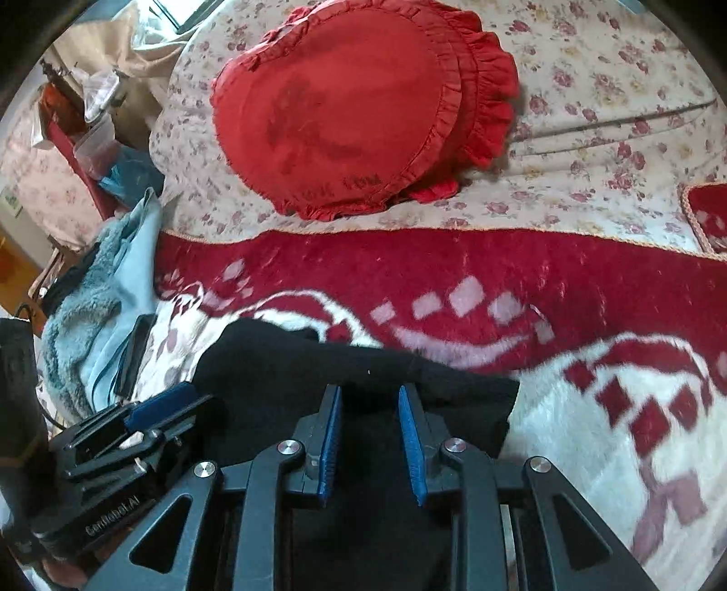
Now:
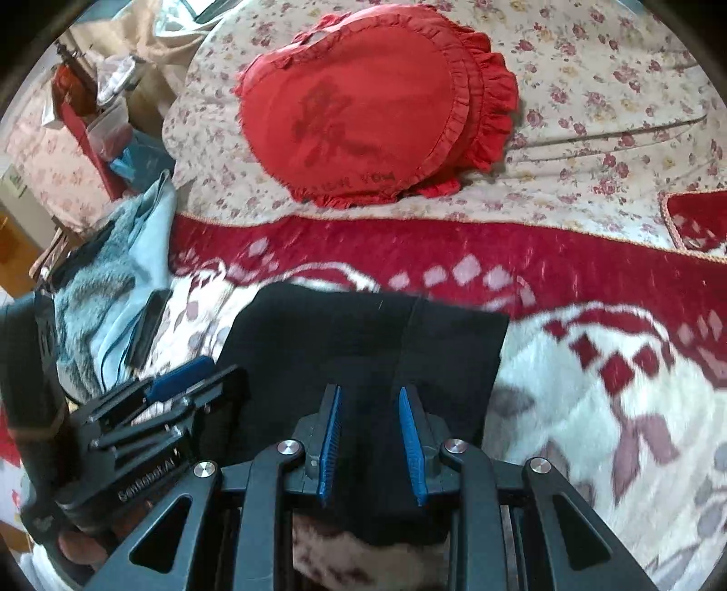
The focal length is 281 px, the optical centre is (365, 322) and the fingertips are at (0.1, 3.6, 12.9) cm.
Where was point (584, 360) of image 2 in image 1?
[613, 414]
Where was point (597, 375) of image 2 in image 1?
[627, 432]
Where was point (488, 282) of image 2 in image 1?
[494, 312]
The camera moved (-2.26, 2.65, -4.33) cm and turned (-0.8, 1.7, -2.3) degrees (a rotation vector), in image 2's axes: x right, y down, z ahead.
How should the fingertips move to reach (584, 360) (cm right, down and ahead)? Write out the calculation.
In image 1: (613, 414)
Lens distortion: too large to triangulate
Depth ~ 14.7 cm
Right of the camera ~ 14.9 cm
Down from the camera ~ 2.6 cm
From the fingertips = (right, down, depth) - fingertips = (14.9, 2.6, 14.7) - (0.1, 3.6, 12.9) = (14.8, -1.0, 1.8) cm
Between the fingers? no
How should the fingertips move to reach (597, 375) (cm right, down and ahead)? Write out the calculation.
In image 1: (627, 432)
Lens distortion: too large to triangulate
Depth ~ 13.8 cm
Right of the camera ~ 15.5 cm
Down from the camera ~ 3.5 cm
From the fingertips = (right, down, depth) - fingertips = (15.5, 3.5, 13.8) - (0.1, 3.6, 12.9) = (15.4, -0.1, 0.9) cm
Between the fingers? no
